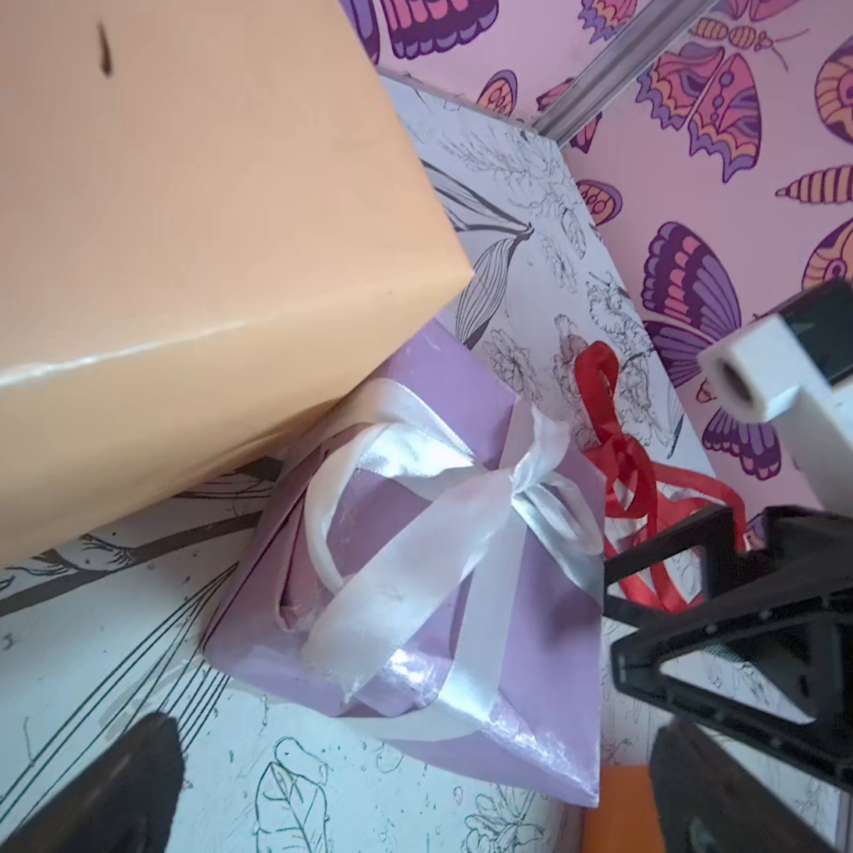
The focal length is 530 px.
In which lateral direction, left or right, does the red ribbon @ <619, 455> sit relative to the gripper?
right
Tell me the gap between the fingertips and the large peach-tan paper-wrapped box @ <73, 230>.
96 mm
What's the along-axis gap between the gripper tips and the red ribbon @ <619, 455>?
310 mm
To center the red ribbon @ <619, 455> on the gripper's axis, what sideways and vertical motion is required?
right by 159 mm, down by 106 mm
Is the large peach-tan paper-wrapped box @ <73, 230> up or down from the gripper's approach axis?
up
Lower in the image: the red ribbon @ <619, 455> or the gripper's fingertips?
the gripper's fingertips
